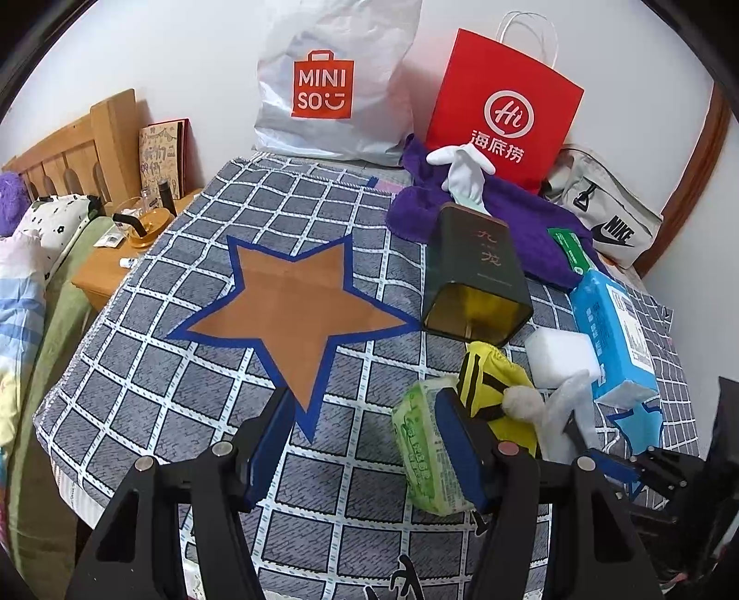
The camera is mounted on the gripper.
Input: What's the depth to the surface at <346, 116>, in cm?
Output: 30.7 cm
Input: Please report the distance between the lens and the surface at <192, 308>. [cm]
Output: 19.8 cm
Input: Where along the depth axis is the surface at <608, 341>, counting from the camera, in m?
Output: 0.217 m
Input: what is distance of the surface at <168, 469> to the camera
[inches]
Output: 2.6 in
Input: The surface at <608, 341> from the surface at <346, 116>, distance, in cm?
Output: 41.8 cm
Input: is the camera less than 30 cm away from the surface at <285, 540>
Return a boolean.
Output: True
